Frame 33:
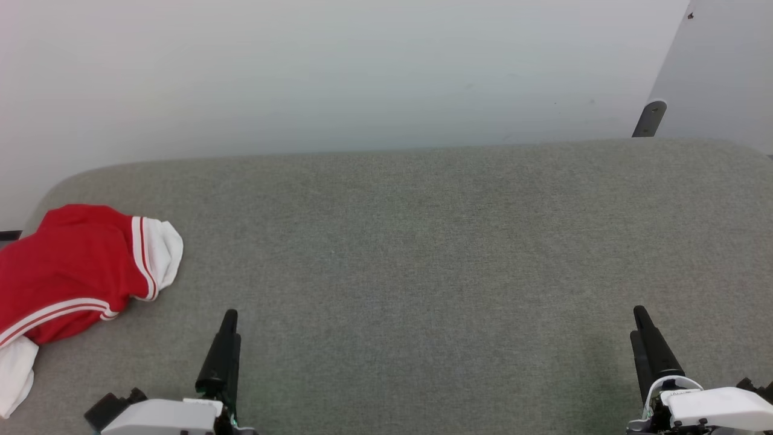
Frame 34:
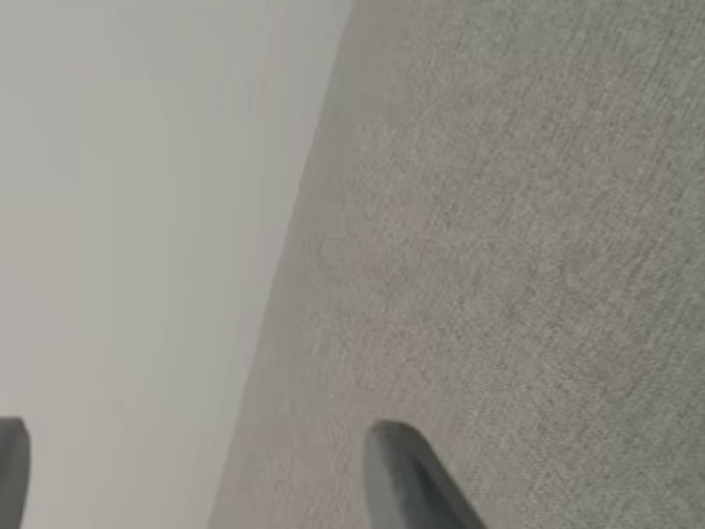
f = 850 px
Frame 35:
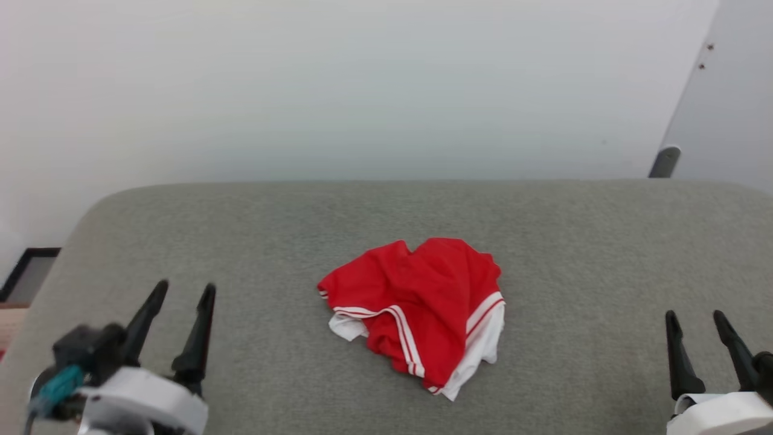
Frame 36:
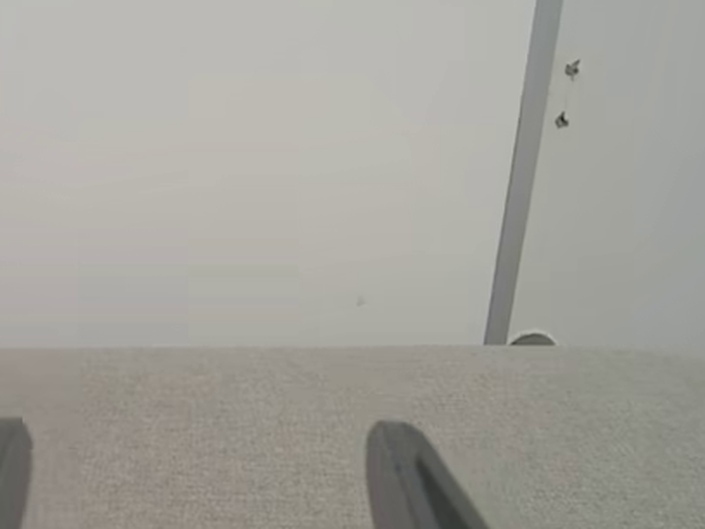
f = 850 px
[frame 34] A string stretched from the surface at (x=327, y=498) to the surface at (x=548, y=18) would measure 0.172 m.
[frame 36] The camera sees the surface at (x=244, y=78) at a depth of 0.580 m.
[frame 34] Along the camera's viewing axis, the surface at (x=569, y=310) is 0.197 m out.
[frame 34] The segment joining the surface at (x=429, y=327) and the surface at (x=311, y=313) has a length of 0.104 m.
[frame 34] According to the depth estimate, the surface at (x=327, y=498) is 0.301 m from the camera.
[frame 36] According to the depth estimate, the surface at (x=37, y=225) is 0.587 m from the camera.
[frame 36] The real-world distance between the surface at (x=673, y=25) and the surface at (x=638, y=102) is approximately 0.058 m.
